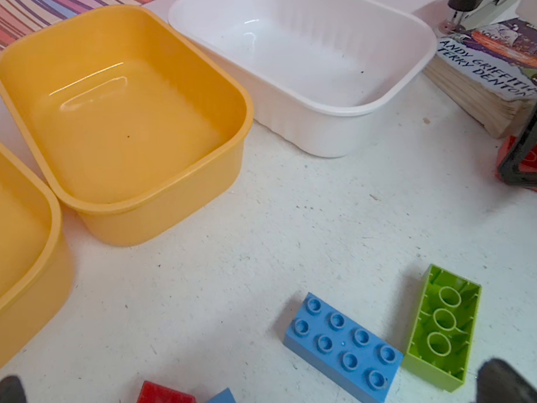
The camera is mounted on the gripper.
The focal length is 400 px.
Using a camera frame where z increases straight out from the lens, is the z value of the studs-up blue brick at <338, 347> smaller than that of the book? yes
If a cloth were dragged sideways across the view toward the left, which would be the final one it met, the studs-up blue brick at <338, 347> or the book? the studs-up blue brick
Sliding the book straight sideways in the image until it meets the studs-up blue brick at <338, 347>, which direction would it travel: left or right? left
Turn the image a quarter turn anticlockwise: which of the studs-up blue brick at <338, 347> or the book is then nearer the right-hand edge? the studs-up blue brick
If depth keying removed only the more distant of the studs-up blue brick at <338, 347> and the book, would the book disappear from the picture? yes
